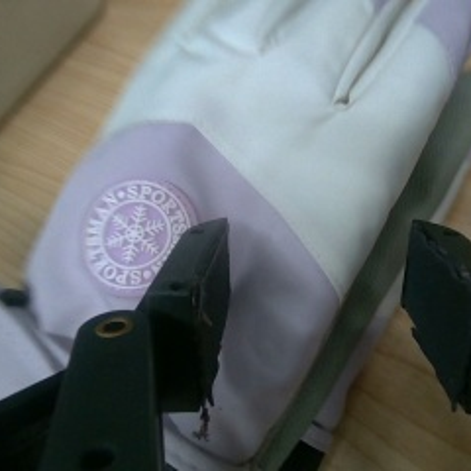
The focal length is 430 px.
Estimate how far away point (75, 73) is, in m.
0.278
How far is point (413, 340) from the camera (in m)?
0.141
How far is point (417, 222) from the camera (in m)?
0.096
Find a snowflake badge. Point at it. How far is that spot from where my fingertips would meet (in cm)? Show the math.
Where the fingertips would meet: at (309, 260), depth ~ 11.2 cm
Snowflake badge: at (134, 236), depth ~ 9.8 cm
Forward = object depth - fingertip depth = 9.8 - 11.2 = -1.4 cm
Right of the fingertips ~ -4.1 cm
Down from the fingertips ~ -0.6 cm
Straight-line distance = sqrt(forward**2 + right**2 + down**2) = sqrt((-1.4)**2 + (-4.1)**2 + (-0.6)**2) = 4.4 cm
